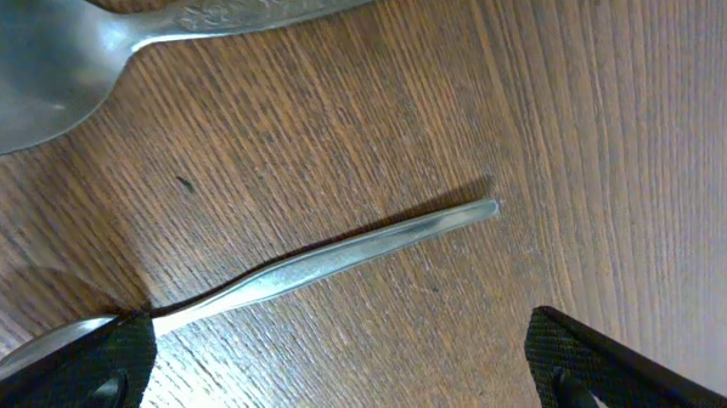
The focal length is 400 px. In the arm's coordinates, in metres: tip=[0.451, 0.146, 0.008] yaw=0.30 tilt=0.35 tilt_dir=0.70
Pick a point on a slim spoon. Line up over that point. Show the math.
Slim spoon: at (342, 256)
Spot straight below the gripper: (318, 289)
Gap right in the picture ≈ 0.006 m
Gap up in the picture ≈ 0.010 m
Picture right, in the arm's axes = (cos(yaw), sin(yaw)) = (cos(0.30), sin(0.30)) = (0.955, 0.296)
Picture up, in the arm's axes = (-sin(yaw), cos(yaw)) = (-0.296, 0.955)
Move = gap right × picture right + gap up × picture up = 0.006 × (0.955, 0.296) + 0.010 × (-0.296, 0.955) = (0.003, 0.011) m
Target = tip + move = (0.451, 0.146) + (0.003, 0.011) = (0.454, 0.157) m
Distance to move = √(0.003² + 0.011²) = 0.011 m
Lined up before moving (within 0.02 m)? 0.011 < 0.02, so yes
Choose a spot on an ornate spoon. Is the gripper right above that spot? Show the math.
Ornate spoon: at (37, 61)
Spot straight below the gripper: (318, 289)
Gap right in the picture ≈ -0.053 m
Gap up in the picture ≈ 0.061 m
Picture right, in the arm's axes = (cos(yaw), sin(yaw)) = (cos(0.30), sin(0.30)) = (0.955, 0.296)
Picture up, in the arm's axes = (-sin(yaw), cos(yaw)) = (-0.296, 0.955)
Move = gap right × picture right + gap up × picture up = -0.053 × (0.955, 0.296) + 0.061 × (-0.296, 0.955) = (-0.069, 0.043) m
Target = tip + move = (0.451, 0.146) + (-0.069, 0.043) = (0.382, 0.189) m
Distance to move = √((-0.069)² + 0.043²) = 0.081 m
Lined up (within 0.02 m)? 0.081 ≥ 0.02, so no
